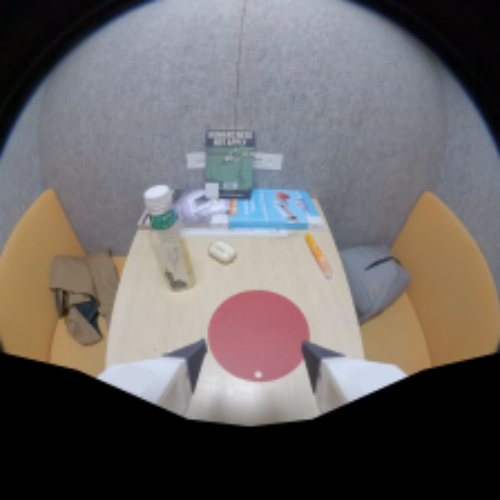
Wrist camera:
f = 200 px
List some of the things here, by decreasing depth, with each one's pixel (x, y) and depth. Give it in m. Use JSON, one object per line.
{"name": "gray bag", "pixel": [373, 275], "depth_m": 0.562}
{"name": "blue book", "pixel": [266, 208], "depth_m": 0.536}
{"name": "dark green book", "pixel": [228, 152], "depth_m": 0.495}
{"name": "orange marker", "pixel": [311, 242], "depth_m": 0.458}
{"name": "red round mat", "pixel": [255, 335], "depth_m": 0.303}
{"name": "clear plastic bottle", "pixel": [168, 246], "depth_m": 0.275}

